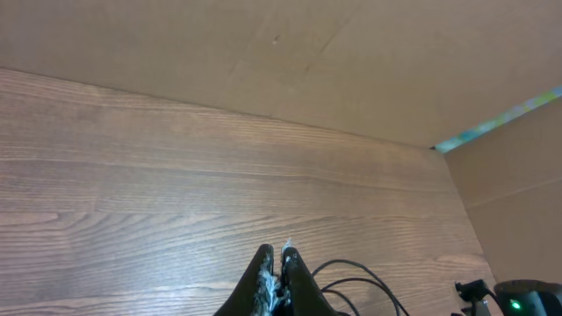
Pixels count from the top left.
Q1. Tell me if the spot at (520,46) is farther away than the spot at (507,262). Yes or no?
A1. No.

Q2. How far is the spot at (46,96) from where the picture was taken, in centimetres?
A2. The camera sees the spot at (46,96) at a depth of 49.9 centimeters.

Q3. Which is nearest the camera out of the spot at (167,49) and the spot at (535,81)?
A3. Comparing the spot at (167,49) with the spot at (535,81), the nearer to the camera is the spot at (167,49).

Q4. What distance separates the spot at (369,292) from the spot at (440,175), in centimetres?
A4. The distance of the spot at (369,292) from the spot at (440,175) is about 57.3 centimeters.

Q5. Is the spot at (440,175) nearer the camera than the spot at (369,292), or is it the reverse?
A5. For the spot at (440,175) versus the spot at (369,292), closer to the camera is the spot at (369,292).

